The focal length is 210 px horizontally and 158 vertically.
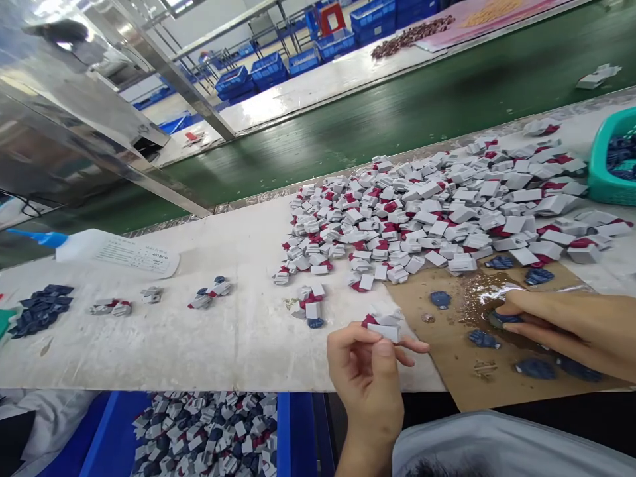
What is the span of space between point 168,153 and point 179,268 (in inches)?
31.62

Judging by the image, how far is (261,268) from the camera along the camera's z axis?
0.35 m

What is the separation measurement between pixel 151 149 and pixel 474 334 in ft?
4.70

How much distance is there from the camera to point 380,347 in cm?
15.3

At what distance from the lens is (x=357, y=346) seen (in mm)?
185

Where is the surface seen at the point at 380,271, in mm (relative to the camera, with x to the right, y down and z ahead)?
(80, 57, 266)

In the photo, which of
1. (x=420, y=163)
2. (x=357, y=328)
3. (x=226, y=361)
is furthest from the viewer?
(x=420, y=163)

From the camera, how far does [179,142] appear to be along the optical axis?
3.080 ft

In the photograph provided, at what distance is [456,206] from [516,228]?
0.07m

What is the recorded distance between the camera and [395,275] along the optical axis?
9.80 inches

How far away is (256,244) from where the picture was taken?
15.42 inches

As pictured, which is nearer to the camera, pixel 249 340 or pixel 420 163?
pixel 249 340

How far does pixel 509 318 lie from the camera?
191 mm

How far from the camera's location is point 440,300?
0.743 ft

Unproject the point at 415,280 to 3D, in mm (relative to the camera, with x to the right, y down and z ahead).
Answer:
(119, 68, 255)

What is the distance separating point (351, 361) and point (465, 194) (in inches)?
10.72

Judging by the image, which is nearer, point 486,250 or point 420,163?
point 486,250

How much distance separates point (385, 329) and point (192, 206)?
46.6 cm

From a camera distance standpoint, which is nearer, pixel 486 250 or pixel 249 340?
pixel 486 250

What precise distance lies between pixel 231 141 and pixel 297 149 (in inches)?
173.08

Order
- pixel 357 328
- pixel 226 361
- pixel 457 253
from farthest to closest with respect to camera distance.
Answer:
pixel 226 361 → pixel 457 253 → pixel 357 328

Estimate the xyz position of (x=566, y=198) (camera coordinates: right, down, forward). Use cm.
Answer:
(27.1, -5.8, 22.9)

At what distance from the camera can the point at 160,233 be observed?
0.53 meters
